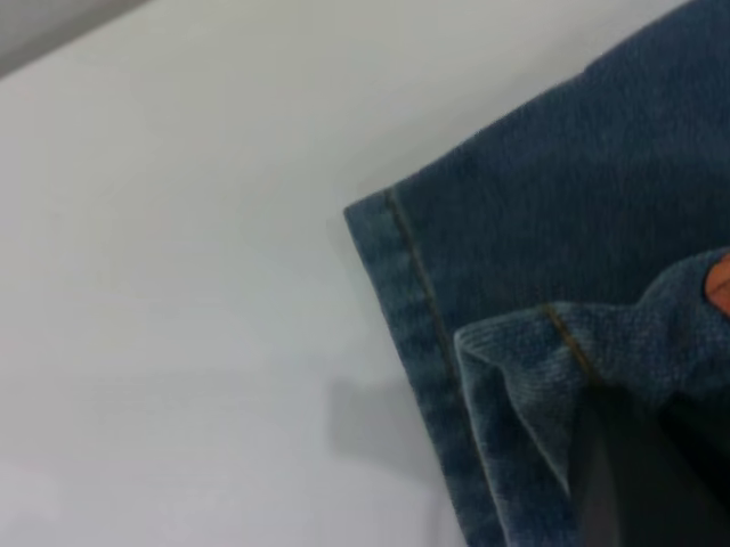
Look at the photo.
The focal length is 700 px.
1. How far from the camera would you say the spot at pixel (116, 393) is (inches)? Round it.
That's 10 inches.
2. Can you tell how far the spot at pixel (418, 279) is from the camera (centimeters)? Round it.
I'd estimate 21 centimeters.
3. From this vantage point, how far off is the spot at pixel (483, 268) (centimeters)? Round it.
Its depth is about 20 centimeters.
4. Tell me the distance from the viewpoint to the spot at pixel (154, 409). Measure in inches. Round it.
About 10 inches.
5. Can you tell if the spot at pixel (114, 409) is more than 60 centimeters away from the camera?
No
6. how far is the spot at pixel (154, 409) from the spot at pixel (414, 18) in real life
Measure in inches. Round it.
Estimated: 6 inches.
